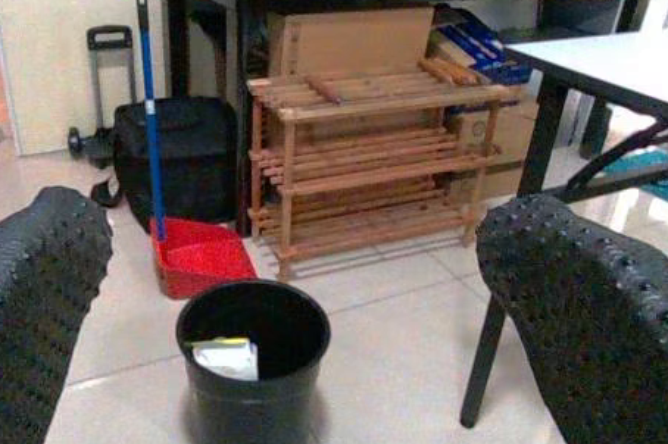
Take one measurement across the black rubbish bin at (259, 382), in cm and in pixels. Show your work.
Actual size ≈ 18.8 cm
Endpoints: (190, 382), (315, 382)
Size in pixels = 315 - 190 = 125 px
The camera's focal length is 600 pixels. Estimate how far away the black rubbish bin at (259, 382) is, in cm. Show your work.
Depth = focal length * actual size / size in pixels = 600 * 18.8 / 125 = 90.2 cm
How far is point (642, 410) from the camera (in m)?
0.067
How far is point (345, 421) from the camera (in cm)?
104.9
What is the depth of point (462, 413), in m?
1.034
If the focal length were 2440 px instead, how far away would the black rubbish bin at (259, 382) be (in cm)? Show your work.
Depth = focal length * actual size / size in pixels = 2440 * 18.8 / 125 = 367.0 cm
